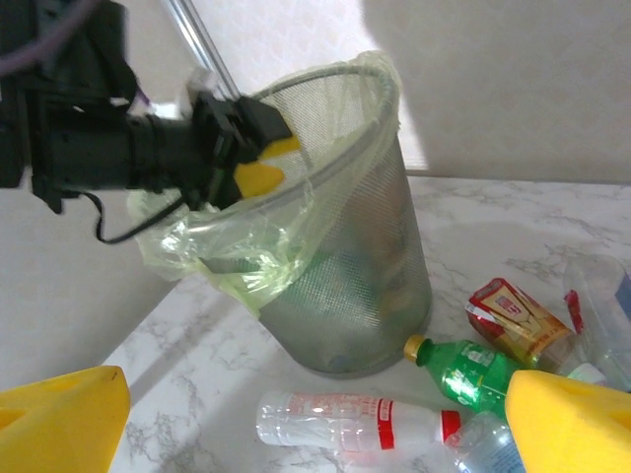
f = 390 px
how far ahead along the gripper direction is the green bottle
Round it. Tell me briefly.
=> About 20 cm, forward only.
Say whether the arm needs to shift left or right to align with the green bottle. Answer in a sentence.
=> It's right for the green bottle.
